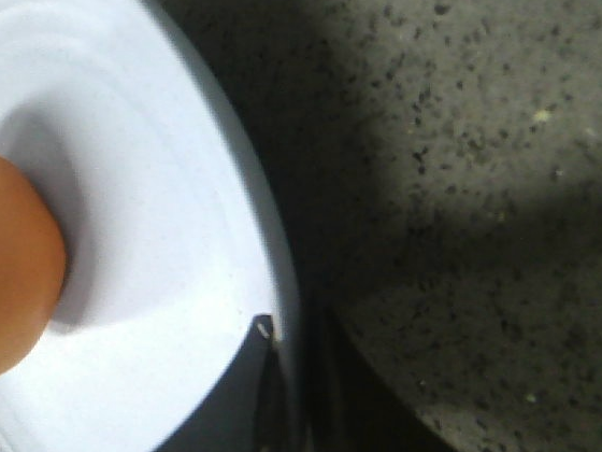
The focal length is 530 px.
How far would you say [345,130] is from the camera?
125mm

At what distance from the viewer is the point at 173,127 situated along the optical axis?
0.436 feet

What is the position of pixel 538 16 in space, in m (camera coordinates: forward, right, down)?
(0.096, 0.042, -0.037)

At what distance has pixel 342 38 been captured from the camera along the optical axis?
12.2 cm

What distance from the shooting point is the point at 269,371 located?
0.088m

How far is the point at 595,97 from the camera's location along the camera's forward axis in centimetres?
9.2

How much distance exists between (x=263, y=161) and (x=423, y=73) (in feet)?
0.163

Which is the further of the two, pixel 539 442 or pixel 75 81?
pixel 75 81

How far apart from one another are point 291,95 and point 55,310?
0.108 m

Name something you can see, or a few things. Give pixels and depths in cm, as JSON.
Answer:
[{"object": "plate", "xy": [160, 232], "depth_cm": 14.5}]

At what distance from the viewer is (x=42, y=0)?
144 mm

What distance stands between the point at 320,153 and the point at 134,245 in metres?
0.061

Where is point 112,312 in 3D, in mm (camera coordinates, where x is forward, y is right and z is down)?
(161, -57, 26)

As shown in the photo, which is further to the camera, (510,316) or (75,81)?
(75,81)

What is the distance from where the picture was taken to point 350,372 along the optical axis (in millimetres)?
88

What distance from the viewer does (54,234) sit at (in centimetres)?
16.1

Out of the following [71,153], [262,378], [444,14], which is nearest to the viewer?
[262,378]

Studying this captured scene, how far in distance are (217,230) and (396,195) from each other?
46mm
